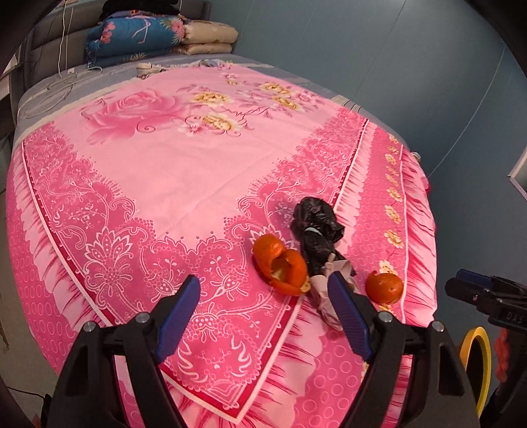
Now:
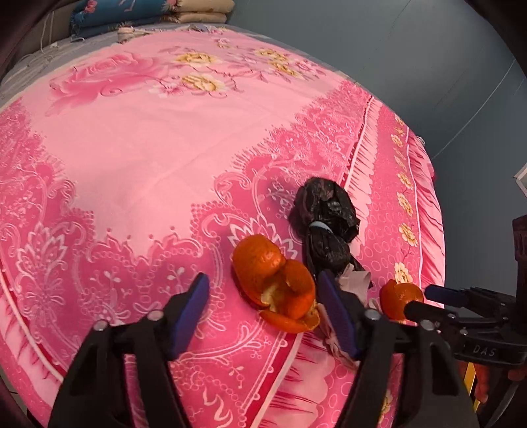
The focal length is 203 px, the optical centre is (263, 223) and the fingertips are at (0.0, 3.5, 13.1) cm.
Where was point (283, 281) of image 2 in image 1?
[285, 259]
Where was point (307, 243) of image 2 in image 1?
[302, 242]
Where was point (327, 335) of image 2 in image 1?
[318, 304]
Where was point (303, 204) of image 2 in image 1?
[299, 216]
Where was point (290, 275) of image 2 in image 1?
[289, 256]
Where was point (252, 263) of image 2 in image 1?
[265, 250]
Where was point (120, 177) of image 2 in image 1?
[169, 199]
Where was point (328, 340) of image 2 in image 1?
[319, 306]
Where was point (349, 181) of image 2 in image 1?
[340, 199]
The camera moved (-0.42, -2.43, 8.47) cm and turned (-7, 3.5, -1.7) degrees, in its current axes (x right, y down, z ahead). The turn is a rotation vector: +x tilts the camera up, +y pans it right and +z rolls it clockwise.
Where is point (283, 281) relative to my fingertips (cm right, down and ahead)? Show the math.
In image 1: (285, 259)
Lens distortion: small
Corrected for the turn = (285, 259) rotated by (7, -3.5, 1.7) degrees = (272, 234)
Parallax in y = 234 - 281 = -47 px
Pixels from centre = 234 - 223 = 11 px
Depth = (focal length * move down - pixels from centre * move ahead) / parallax = (203 * (-2.43) - 11 * 8.47) / (-47) = (-493.29 - 93.17) / (-47) = -586.46 / (-47) = 12.5 cm
Right of the camera = (x - centre x) * depth / focal length = (283 - 263) * 12.5 / 203 = 1.2 cm
Down from the camera = (y - centre y) * depth / focal length = (281 - 223) * 12.5 / 203 = 3.6 cm
From the fingertips = (right, down, depth) - fingertips = (1.2, 3.6, 12.5) - (0.0, 3.5, 13.1) = (1.2, 0.1, -0.6) cm
Would closing now pinch that exact spot? yes
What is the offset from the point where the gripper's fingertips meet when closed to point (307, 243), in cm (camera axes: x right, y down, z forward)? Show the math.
In image 1: (302, 242)
Lens distortion: small
Corrected for the turn = (302, 242) rotated by (7, -3.5, 1.7) degrees = (289, 218)
Parallax in y = 218 - 243 = -25 px
Pixels from centre = 218 - 223 = -5 px
Depth = (focal length * move down - pixels from centre * move ahead) / parallax = (203 * (-2.43) - (-5) * 8.47) / (-25) = (-493.29 - (-42.35)) / (-25) = -450.94 / (-25) = 18.0 cm
Right of the camera = (x - centre x) * depth / focal length = (307 - 263) * 18.0 / 203 = 3.9 cm
Down from the camera = (y - centre y) * depth / focal length = (243 - 223) * 18.0 / 203 = 1.8 cm
From the fingertips = (right, down, depth) - fingertips = (3.9, 1.8, 18.0) - (0.0, 3.5, 13.1) = (3.9, -1.7, 4.9) cm
Would closing now pinch that exact spot? no
